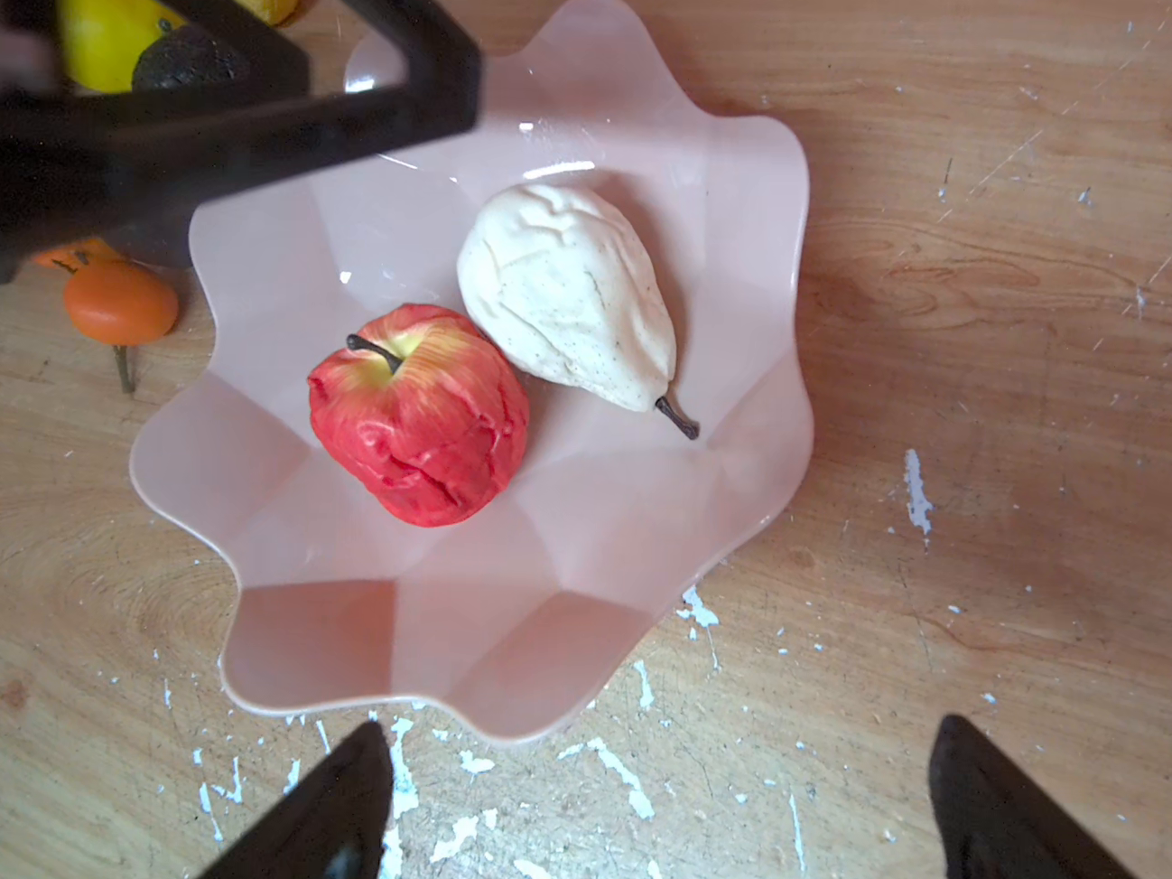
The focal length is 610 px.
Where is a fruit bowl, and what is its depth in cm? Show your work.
Position in the image: (487, 617)
Edges: (221, 556), (802, 228)
Span in pixels = √((802 - 221)² + (556 - 228)²) = 667 px
Real span ≈ 23.1 cm
Depth = focal length × real span / span in pixels = 610 × 23.1 / 667 = 21.1 cm
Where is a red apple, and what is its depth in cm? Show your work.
Position in the image: (421, 410)
Edges: (359, 479), (493, 345)
Span in pixels = √((493 - 359)² + (479 - 345)²) = 190 px
Real span ≈ 6.1 cm
Depth = focal length × real span / span in pixels = 610 × 6.1 / 190 = 19.6 cm
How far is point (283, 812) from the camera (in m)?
0.074
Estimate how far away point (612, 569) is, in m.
0.207
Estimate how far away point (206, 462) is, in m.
0.231
